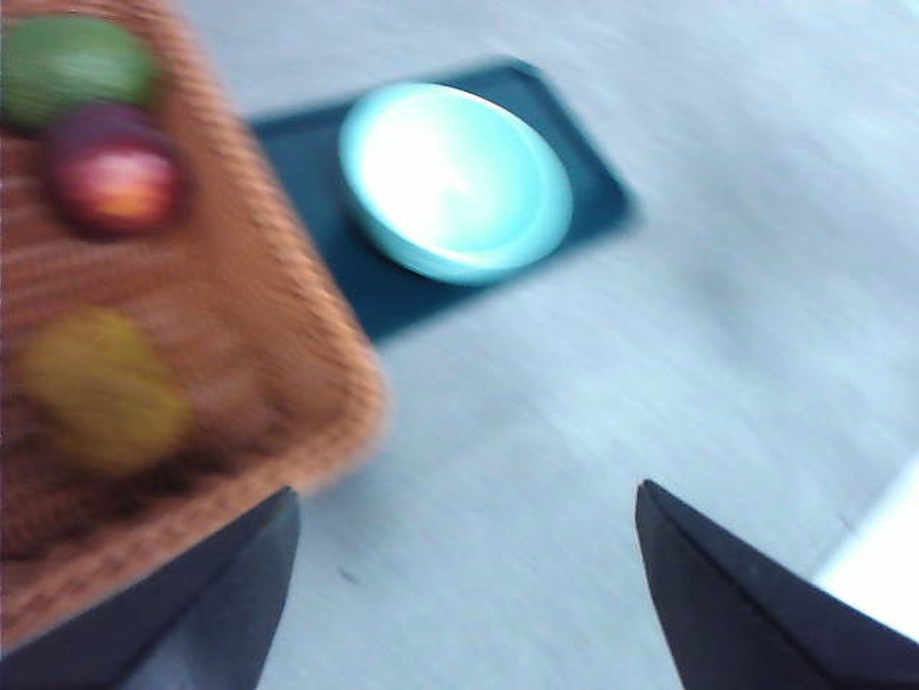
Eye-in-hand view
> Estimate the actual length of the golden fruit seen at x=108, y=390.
2.7 inches.
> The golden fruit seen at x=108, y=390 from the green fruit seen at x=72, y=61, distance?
6.5 inches.
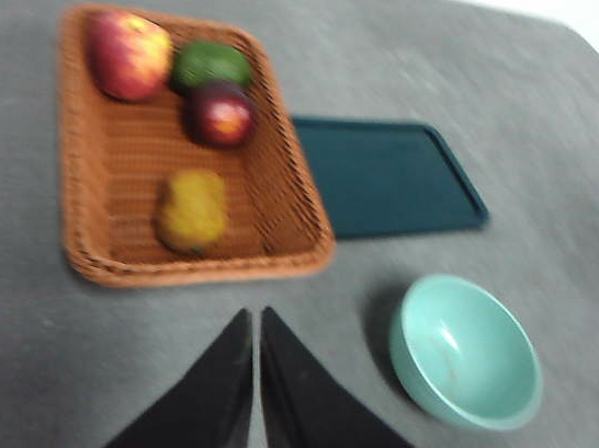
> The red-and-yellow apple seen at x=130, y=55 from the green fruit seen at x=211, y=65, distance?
3.1 inches.
